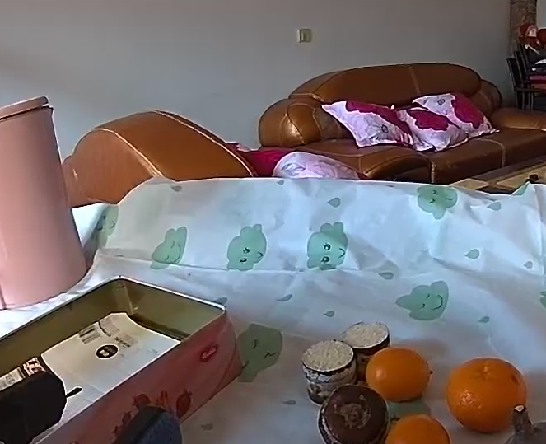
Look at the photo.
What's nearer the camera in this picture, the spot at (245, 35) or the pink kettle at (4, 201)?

It's the pink kettle at (4, 201).

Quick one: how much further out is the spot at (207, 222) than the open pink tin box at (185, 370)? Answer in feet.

Just about 0.9 ft.

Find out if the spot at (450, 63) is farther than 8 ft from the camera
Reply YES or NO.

YES

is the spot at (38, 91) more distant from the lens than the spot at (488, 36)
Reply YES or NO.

NO

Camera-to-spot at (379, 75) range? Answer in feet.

Around 10.4 ft.

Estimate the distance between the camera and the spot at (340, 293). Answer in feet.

I'd estimate 1.5 ft.

